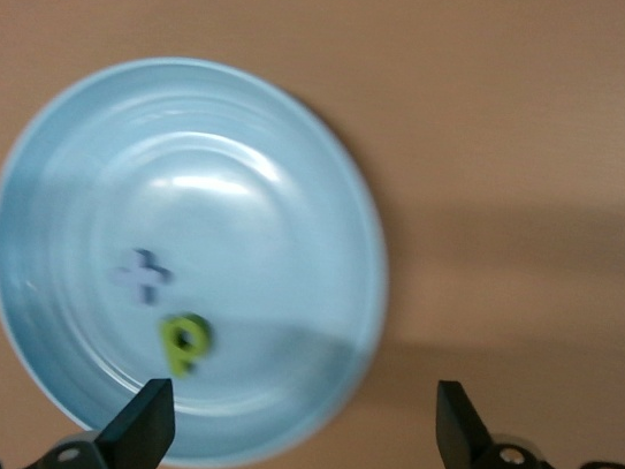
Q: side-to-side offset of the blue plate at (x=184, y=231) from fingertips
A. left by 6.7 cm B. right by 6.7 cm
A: A. left by 6.7 cm
